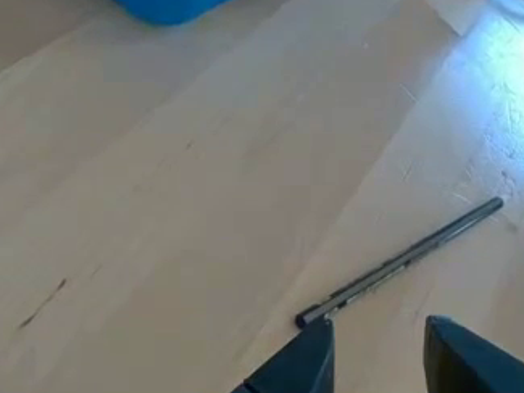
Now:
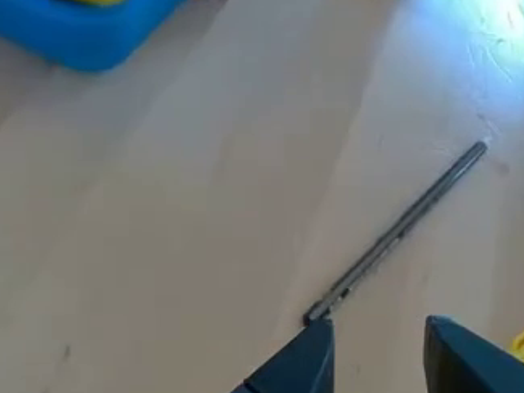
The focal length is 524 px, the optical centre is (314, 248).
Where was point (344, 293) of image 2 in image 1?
[341, 305]
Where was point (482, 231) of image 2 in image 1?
[480, 282]
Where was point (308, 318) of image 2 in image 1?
[302, 319]
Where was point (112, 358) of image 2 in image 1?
[106, 306]
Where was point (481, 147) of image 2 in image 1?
[498, 202]
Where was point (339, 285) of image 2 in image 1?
[339, 295]
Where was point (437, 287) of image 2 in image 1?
hidden
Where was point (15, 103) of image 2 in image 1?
[73, 28]
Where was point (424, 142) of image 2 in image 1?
[448, 183]
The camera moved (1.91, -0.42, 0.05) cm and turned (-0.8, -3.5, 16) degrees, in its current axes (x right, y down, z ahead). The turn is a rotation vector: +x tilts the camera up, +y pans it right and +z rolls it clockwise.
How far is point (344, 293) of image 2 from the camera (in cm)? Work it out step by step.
Same point in image 1: (341, 305)
Lens distortion: small
Corrected for the turn = (341, 305) rotated by (0.8, 3.5, -16) degrees = (387, 284)
Parallax in x = 387 − 344 = 43 px
Pixels from centre = 387 − 314 = 73 px
Depth = (focal length × move right − pixels from centre × move ahead) ÷ parallax = (524 × 1.91 − 73 × 0.05) ÷ 43 = (1000.84 − 3.65) ÷ 43 = 997.19 ÷ 43 = 23.2 cm
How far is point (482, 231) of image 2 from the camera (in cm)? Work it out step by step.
Same point in image 1: (480, 282)
Lens distortion: small
Corrected for the turn = (480, 282) rotated by (0.8, 3.5, -16) degrees = (518, 223)
Parallax in x = 518 − 482 = 36 px
Pixels from centre = 518 − 314 = 204 px
Depth = (focal length × move right − pixels from centre × move ahead) ÷ parallax = (524 × 1.91 − 204 × 0.05) ÷ 36 = (1000.84 − 10.2) ÷ 36 = 990.64 ÷ 36 = 27.5 cm
